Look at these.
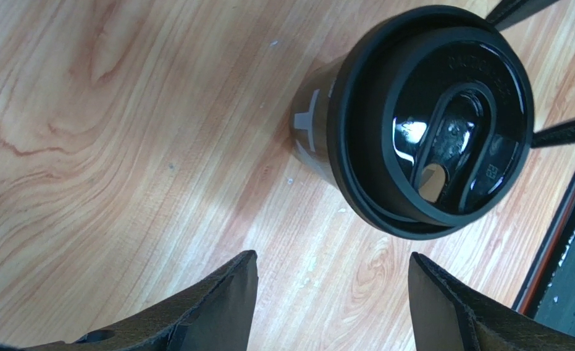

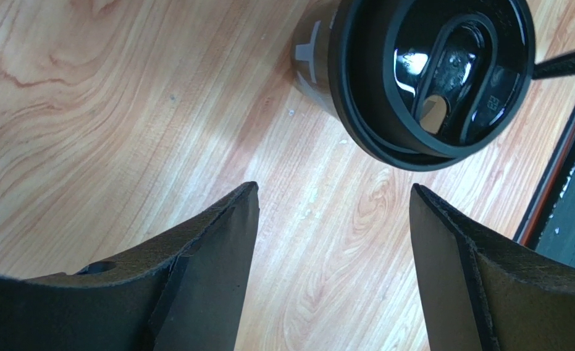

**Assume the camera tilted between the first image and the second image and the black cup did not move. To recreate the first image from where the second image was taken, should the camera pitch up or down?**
Up.

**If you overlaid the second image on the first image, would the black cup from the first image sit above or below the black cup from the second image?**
Below.

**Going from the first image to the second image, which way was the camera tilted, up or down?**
Down.

